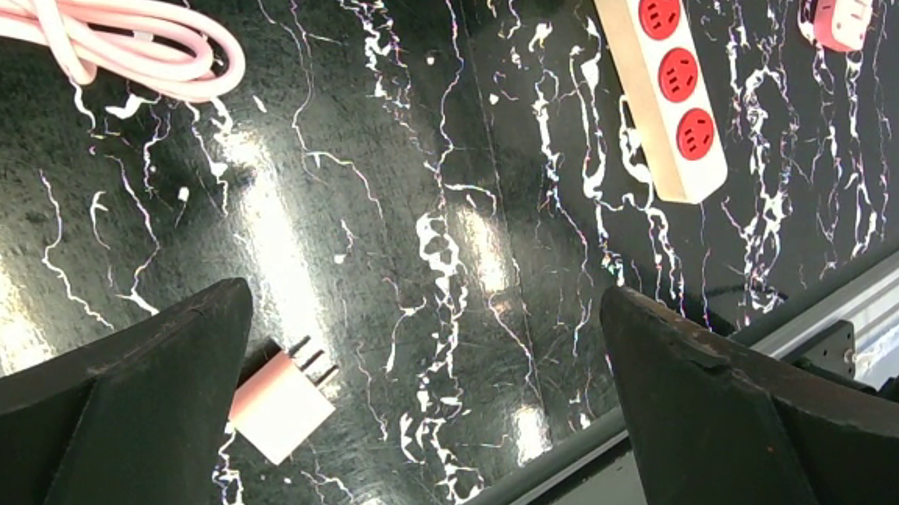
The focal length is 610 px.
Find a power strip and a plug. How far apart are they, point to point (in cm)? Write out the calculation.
Power strip: pixel (645, 25), depth ≈ 38.7 cm
Plug: pixel (278, 407), depth ≈ 31.3 cm
Offset across the image ≈ 30.9 cm
Depth offset = 38.7 - 31.3 = 7.4 cm
Total distance = sqrt(offset across the image^2 + depth offset^2) = sqrt(30.9^2 + 7.4^2) = 31.8 cm
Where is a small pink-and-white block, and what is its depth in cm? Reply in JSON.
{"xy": [843, 14], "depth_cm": 50.8}
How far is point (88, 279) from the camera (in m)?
0.287
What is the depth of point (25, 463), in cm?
6.8
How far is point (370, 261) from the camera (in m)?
0.354
